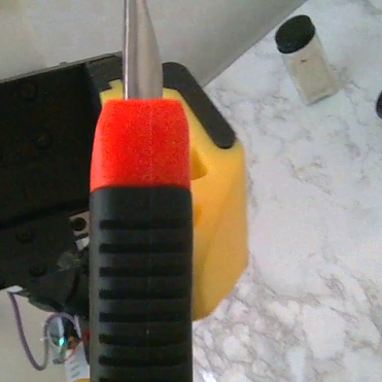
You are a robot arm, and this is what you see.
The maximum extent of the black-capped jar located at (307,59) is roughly 10.9 cm.
